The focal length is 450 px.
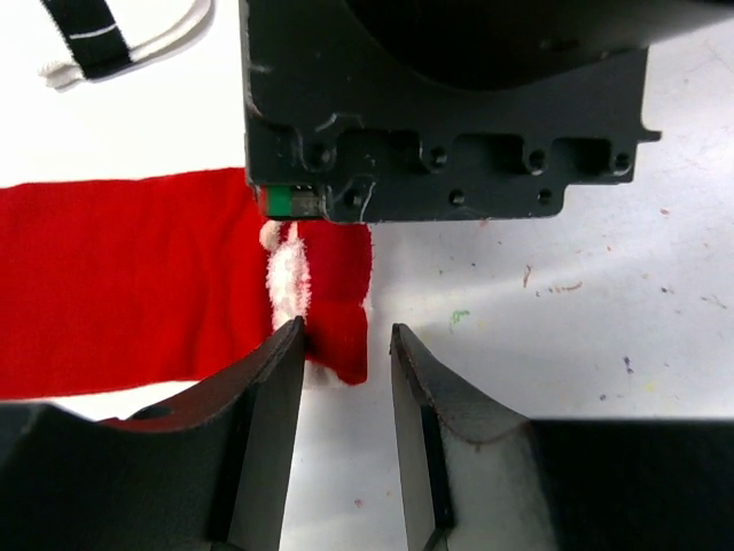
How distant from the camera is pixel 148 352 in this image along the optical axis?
16.7 cm

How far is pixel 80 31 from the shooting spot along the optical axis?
0.554ft

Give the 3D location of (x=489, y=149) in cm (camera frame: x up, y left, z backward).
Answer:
(2.4, -2.3, -8.3)

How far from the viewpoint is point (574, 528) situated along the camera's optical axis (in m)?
0.029

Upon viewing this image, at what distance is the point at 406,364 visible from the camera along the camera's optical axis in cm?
10.5

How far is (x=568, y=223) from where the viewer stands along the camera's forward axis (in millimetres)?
178

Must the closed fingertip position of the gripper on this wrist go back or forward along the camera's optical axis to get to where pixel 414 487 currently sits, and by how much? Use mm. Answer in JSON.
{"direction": "back", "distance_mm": 70}

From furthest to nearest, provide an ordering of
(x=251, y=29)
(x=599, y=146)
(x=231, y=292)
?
1. (x=231, y=292)
2. (x=599, y=146)
3. (x=251, y=29)

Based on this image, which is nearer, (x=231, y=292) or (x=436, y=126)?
(x=436, y=126)

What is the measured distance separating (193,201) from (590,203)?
156mm

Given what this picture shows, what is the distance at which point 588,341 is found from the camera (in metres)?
0.174

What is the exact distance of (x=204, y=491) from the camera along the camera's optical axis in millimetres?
60

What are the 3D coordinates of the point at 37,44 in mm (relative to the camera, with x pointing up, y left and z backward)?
(89, 125, -169)

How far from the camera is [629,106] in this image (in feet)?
0.279

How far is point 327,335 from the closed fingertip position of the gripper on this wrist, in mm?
11

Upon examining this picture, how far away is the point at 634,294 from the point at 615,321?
1.4 centimetres

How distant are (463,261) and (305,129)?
0.119 metres

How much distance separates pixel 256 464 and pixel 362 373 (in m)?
0.085

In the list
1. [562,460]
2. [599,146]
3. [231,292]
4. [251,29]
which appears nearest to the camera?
[562,460]

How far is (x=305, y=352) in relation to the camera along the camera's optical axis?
0.166 m

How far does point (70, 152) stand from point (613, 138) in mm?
189

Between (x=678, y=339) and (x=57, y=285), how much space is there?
0.787 feet

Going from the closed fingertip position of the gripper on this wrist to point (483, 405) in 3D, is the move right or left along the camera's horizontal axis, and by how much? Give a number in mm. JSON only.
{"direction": "right", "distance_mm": 27}

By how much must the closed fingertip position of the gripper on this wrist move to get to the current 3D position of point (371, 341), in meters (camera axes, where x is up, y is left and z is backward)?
(-0.006, -0.008, -0.023)

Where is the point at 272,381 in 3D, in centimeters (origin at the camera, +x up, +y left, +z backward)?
(-2.3, 2.1, -9.9)

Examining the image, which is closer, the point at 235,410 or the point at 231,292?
the point at 235,410

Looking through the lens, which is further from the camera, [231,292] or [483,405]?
[231,292]
